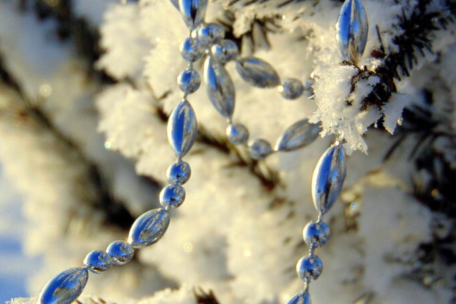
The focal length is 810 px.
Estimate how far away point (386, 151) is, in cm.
24.4
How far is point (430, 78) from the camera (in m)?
0.238
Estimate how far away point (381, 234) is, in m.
0.247
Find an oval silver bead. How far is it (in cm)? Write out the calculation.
Location: (328, 178)
Edge pixels: (320, 213), (338, 143)
Size in pixels = √((338 − 320)² + (213 − 143)²) = 72 px
Physical size ≈ 1.8 cm
Depth = focal length × physical size / size in pixels = 810 × 1.8 / 72 = 20.2 cm
